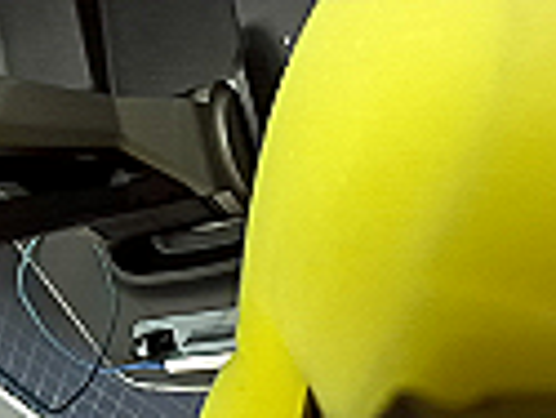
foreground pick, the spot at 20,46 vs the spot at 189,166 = spot at 189,166
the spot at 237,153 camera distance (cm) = 32
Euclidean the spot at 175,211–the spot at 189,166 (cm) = 6
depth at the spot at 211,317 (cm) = 42
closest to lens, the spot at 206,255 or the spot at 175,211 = spot at 175,211
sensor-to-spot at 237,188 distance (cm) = 32
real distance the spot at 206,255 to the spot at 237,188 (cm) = 13
